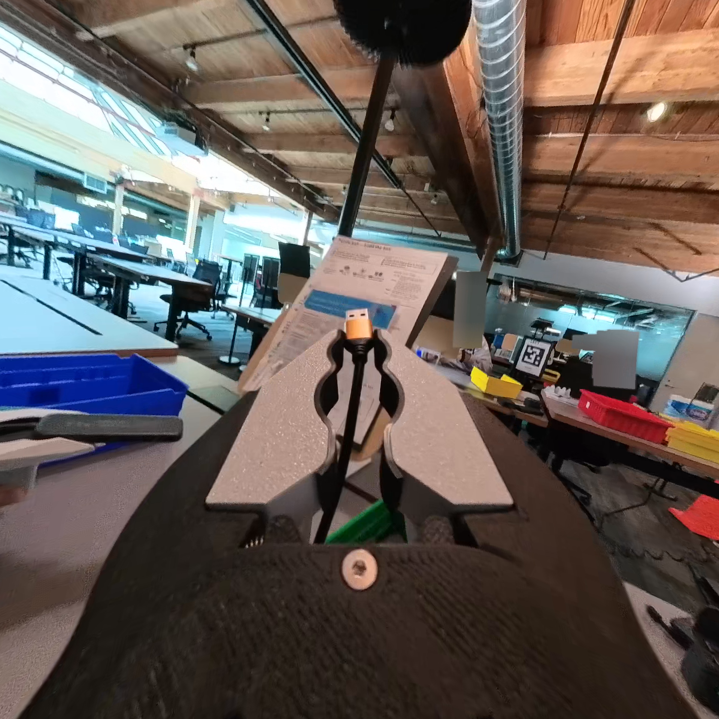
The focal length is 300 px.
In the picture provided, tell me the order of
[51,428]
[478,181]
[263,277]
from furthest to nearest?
1. [478,181]
2. [263,277]
3. [51,428]

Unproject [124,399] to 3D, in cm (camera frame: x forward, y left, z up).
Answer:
(48.4, 37.7, -6.5)

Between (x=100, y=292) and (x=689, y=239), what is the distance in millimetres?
8997

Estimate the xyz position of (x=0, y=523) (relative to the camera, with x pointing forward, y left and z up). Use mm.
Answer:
(344, 409, -187)

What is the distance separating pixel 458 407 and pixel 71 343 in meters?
1.110

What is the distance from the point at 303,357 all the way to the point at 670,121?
477.4 centimetres

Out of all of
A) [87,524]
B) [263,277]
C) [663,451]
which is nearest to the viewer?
[87,524]

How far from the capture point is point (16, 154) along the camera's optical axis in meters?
4.577

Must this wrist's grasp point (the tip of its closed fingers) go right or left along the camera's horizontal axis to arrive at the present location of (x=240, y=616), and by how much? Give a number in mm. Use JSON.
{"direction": "left", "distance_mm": 18}

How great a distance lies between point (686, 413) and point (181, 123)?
21.539ft

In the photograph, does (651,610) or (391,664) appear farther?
(651,610)

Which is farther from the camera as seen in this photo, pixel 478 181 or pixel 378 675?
pixel 478 181

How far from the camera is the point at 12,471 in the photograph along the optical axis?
26.9 cm

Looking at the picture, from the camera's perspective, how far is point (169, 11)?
9.399 ft

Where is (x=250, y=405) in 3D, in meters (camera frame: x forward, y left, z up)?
(0.088, 0.032, -0.013)

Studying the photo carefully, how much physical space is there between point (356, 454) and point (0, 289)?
1613 millimetres

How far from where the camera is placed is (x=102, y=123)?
4934 mm

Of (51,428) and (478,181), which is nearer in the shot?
(51,428)

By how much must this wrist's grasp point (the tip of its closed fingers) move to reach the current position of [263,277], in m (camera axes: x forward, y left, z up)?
(2.953, 0.989, 0.828)

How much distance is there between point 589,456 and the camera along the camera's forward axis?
1.888 m

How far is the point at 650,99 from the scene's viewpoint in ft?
7.588

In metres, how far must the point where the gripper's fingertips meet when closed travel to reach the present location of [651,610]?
0.674

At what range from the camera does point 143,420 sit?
0.334 metres

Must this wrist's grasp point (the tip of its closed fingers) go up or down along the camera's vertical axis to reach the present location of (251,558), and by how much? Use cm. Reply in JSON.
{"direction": "down", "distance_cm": 4.8}

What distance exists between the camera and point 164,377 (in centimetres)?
61.4

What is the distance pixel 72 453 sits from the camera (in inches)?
11.12
